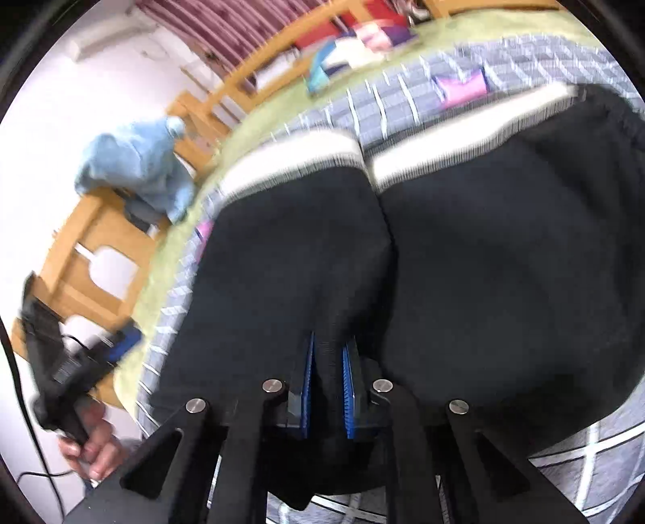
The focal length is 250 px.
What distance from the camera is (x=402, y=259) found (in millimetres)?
136

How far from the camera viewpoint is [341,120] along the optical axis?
329 mm

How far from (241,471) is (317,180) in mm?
172

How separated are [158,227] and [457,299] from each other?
977 mm

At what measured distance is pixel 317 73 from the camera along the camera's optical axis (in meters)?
0.520

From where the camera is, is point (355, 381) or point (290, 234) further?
point (290, 234)

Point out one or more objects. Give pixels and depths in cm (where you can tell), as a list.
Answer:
- black pants (464, 258): 11.4 cm
- light blue plush toy (133, 165): 53.9 cm
- green bedspread (258, 117): 83.6 cm
- grey checked blanket (597, 448)
- white band (306, 157)

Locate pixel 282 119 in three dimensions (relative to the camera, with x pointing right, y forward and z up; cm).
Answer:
(-13.1, 62.6, 45.8)

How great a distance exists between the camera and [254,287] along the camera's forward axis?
0.620ft

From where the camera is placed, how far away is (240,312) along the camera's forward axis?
0.184 m

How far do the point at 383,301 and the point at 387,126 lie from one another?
238 millimetres

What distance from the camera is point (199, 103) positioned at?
0.911 meters

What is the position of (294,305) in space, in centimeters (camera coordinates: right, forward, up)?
(-2.1, 16.2, -2.0)

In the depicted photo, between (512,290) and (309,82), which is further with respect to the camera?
(309,82)

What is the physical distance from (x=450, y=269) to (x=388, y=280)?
0.114 ft

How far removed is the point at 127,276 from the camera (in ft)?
2.209

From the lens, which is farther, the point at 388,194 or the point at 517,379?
the point at 388,194

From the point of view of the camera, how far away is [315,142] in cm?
18.4
